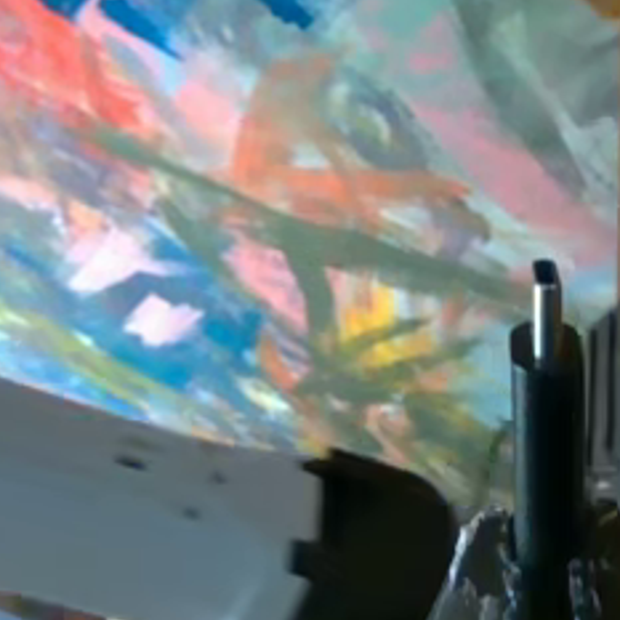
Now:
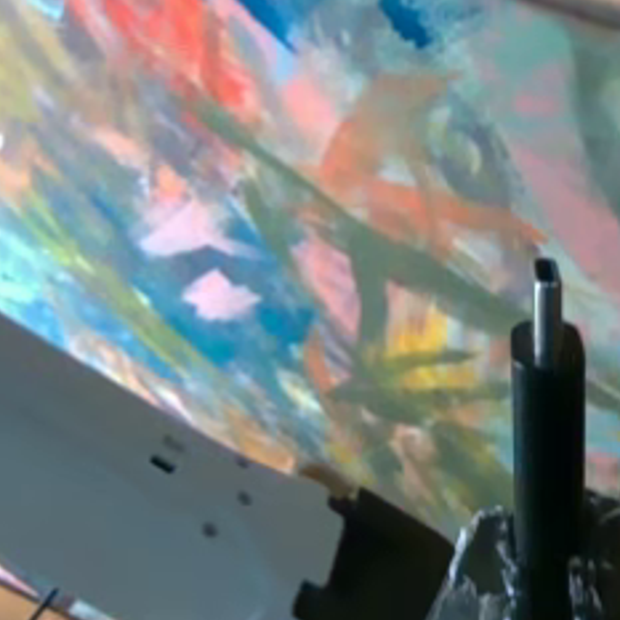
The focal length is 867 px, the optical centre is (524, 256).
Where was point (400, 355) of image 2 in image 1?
[355, 336]
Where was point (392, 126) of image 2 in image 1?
[294, 112]
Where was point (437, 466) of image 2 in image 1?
[416, 438]
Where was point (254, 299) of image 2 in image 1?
[197, 314]
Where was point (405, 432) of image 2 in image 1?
[378, 411]
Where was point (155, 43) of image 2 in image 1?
[34, 78]
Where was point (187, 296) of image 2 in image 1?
[129, 327]
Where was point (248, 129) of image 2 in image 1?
[150, 145]
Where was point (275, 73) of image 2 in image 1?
[164, 83]
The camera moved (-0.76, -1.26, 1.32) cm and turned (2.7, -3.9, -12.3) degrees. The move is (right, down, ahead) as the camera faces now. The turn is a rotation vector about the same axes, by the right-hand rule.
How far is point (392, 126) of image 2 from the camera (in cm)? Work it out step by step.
Match in image 1: (294, 112)
Lens distortion: small
With the camera's turn undone = (294, 112) rotated by (-2.7, 3.9, 12.3) degrees = (388, 117)
Disparity in y = 117 - 126 = -9 px, too small to triangulate
Depth by eye: about 90.0 cm
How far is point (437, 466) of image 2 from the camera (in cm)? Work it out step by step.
Match in image 1: (416, 438)
Lens distortion: small
With the camera's turn undone = (416, 438) rotated by (-2.7, 3.9, 12.3) degrees = (434, 458)
Disparity in y = 458 - 466 = -8 px, too small to triangulate
Depth by eye: about 134.6 cm
